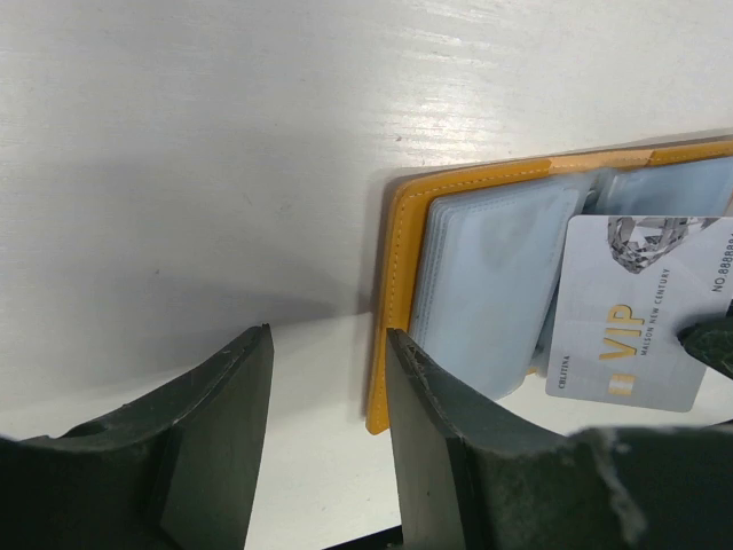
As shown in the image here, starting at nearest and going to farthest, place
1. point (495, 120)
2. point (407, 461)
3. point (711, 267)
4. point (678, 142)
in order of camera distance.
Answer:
1. point (407, 461)
2. point (495, 120)
3. point (711, 267)
4. point (678, 142)

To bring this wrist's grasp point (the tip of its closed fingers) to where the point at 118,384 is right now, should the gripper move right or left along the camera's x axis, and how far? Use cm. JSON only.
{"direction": "left", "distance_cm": 5.9}

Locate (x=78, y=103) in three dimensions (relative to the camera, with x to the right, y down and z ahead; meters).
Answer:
(-0.057, -0.034, 0.096)

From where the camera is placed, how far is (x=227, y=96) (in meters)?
0.108

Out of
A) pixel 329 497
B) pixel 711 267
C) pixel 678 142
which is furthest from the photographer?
pixel 329 497

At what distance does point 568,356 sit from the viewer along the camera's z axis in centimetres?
19.8

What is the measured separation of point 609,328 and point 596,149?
0.066m

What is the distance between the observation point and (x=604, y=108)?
160 mm

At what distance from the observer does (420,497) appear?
0.075m

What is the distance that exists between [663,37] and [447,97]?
0.077m

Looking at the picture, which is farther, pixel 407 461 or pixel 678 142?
pixel 678 142

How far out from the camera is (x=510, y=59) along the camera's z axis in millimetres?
135

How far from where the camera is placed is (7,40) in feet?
0.282

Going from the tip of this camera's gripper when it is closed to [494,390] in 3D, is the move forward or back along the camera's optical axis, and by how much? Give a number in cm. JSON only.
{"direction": "forward", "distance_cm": 5.2}

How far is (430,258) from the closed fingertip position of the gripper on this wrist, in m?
0.038

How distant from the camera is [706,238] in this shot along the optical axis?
162 millimetres

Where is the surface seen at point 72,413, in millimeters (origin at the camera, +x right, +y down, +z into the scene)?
(-83, 39, 135)

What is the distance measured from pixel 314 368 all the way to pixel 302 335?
0.055 feet

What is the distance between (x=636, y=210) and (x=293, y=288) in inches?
5.11

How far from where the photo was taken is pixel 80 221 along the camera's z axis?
0.109 m

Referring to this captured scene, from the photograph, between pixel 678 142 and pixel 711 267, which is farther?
pixel 678 142

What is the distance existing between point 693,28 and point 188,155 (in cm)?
15.7

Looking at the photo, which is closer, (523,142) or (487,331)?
(523,142)

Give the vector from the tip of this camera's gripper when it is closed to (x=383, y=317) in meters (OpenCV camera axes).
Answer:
(0.017, -0.004, 0.014)

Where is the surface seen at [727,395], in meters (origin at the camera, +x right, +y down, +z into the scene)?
(0.270, 0.090, 0.379)

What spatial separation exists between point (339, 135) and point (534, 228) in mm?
73

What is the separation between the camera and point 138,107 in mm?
101
